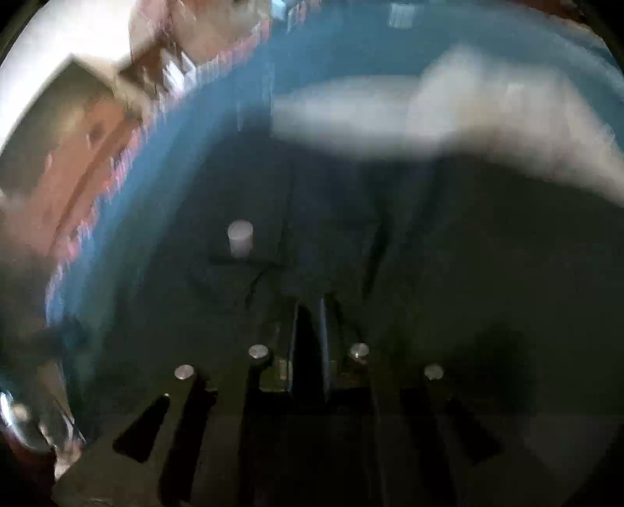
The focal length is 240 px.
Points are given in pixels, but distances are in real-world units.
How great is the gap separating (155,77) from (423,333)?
176.0cm

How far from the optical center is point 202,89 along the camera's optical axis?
395 mm

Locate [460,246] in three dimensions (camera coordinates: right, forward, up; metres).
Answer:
(0.085, 0.115, 0.001)

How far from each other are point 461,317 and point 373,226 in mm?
74

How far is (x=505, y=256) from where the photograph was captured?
0.100m

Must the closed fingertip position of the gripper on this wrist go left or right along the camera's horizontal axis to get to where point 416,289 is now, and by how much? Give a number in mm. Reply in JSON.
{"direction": "right", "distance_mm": 57}

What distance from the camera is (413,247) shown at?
128mm

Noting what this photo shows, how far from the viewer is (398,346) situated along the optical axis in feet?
0.345

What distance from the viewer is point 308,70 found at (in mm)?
248

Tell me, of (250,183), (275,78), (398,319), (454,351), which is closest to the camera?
(454,351)

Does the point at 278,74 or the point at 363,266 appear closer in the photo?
the point at 363,266

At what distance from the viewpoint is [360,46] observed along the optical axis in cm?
25.0

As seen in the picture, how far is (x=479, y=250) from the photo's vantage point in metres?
0.108

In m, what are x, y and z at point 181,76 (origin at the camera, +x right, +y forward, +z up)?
(-0.777, 1.034, 1.045)

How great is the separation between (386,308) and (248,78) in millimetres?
401

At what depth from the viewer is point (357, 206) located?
0.146 m

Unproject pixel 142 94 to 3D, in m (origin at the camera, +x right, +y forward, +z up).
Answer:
(-1.027, 0.990, 0.945)

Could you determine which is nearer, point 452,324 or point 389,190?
point 452,324

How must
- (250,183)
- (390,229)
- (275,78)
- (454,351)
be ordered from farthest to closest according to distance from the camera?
1. (275,78)
2. (250,183)
3. (390,229)
4. (454,351)

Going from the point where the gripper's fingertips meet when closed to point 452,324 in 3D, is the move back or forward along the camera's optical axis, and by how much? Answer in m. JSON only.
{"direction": "back", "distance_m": 0.028}

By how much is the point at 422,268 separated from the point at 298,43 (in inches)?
18.75

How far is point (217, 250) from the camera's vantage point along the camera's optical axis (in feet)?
0.540

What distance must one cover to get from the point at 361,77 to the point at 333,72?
42 mm

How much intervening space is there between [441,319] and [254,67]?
18.66 inches

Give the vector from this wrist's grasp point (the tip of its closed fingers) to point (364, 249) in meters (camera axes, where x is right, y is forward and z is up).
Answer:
(0.031, 0.006, 0.035)

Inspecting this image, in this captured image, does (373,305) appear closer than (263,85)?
Yes

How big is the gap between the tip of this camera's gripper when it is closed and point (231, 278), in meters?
0.058
